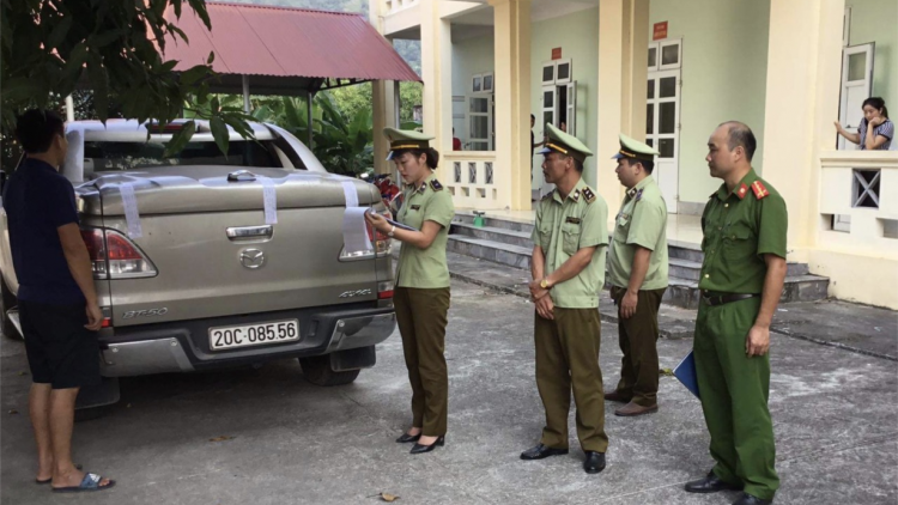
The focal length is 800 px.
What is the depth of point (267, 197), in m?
4.184
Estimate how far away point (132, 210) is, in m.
3.863
